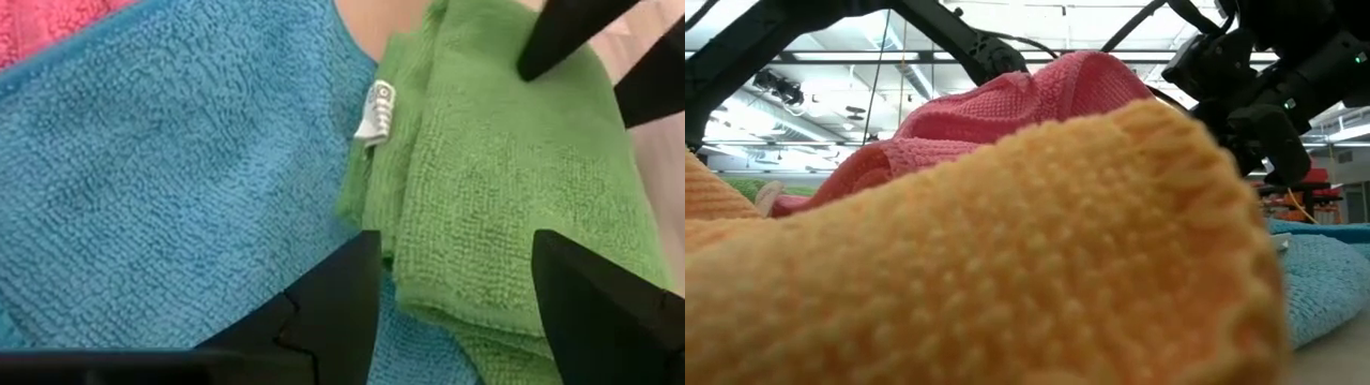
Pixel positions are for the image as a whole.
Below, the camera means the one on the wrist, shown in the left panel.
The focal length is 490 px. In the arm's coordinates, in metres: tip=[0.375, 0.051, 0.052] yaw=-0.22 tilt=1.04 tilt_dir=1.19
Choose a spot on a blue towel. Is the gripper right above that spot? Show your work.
Blue towel: pixel (138, 163)
Where the gripper would land: (432, 293)
Offset right in the image: about -0.081 m
Offset up in the image: about 0.030 m
Image right, in the arm's axes = (cos(yaw), sin(yaw)) = (cos(-0.22), sin(-0.22)) = (0.976, -0.218)
Image up, in the arm's axes = (-sin(yaw), cos(yaw)) = (0.218, 0.976)
Move = offset right * image right + offset up * image up = -0.081 * (0.976, -0.218) + 0.030 * (0.218, 0.976) = (-0.073, 0.047) m
Goal = tip + move = (0.375, 0.051) + (-0.073, 0.047) = (0.302, 0.098) m
Length of the move = sqrt((-0.073)^2 + 0.047^2) = 0.087 m
Lined up (within 0.02 m)? 0.087 >= 0.02, so no
